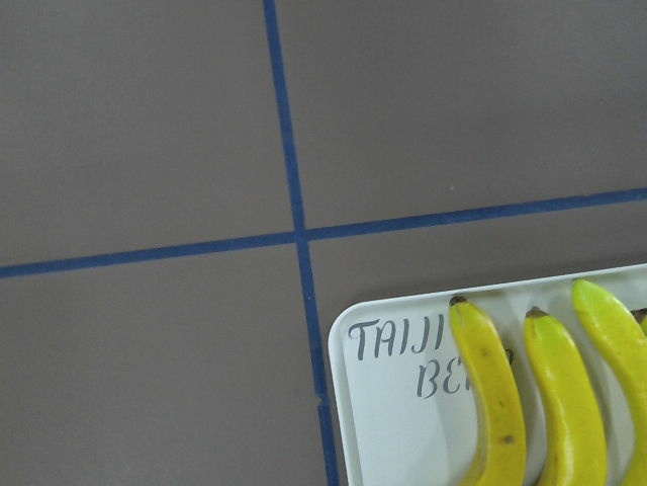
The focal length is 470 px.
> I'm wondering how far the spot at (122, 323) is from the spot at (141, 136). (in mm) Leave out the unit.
157
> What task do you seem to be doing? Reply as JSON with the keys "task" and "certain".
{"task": "possibly picking up or placing bananas", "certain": false}
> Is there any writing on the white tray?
Yes, there is writing.
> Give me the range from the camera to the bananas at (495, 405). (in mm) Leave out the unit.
349
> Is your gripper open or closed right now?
I can't tell, because my gripper isn't visible in this view.
